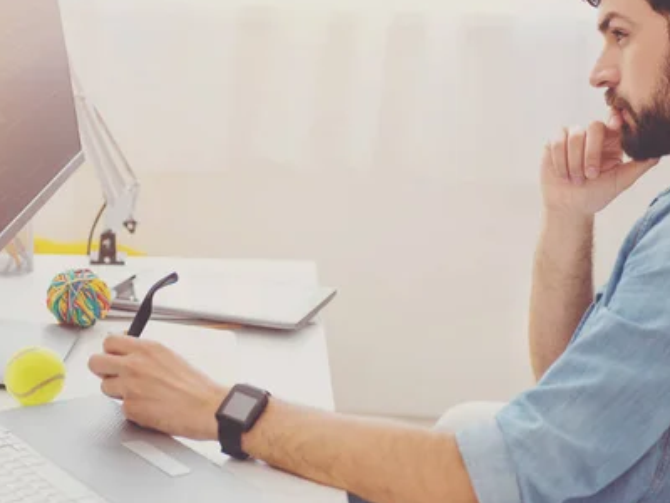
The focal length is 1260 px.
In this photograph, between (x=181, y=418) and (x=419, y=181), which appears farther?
(x=419, y=181)

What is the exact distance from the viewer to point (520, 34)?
8.63ft

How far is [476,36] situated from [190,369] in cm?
160

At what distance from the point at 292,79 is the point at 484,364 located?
0.79 meters

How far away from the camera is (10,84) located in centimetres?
139

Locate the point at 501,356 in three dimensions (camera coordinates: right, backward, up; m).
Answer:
(0.38, -2.88, -0.24)

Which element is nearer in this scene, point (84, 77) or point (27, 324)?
point (27, 324)

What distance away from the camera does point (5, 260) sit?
1.77 meters

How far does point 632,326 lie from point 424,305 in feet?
5.99

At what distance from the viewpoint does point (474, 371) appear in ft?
9.49

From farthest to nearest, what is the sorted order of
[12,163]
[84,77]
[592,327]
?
[84,77]
[12,163]
[592,327]

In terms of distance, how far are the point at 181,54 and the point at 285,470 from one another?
1613mm

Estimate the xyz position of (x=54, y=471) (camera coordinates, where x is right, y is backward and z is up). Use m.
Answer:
(-0.24, -1.09, -0.19)

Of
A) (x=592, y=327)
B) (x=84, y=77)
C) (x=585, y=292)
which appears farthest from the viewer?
(x=84, y=77)

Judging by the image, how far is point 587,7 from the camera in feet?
8.65

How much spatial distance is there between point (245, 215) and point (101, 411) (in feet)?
5.19

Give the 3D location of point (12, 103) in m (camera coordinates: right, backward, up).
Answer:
(-0.36, -1.39, 0.16)

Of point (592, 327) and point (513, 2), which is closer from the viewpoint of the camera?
point (592, 327)

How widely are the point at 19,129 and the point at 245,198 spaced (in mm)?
1382

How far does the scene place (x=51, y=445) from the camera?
1.14 meters

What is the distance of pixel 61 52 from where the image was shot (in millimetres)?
1655

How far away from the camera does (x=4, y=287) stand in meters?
1.71

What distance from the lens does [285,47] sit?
2.63 m
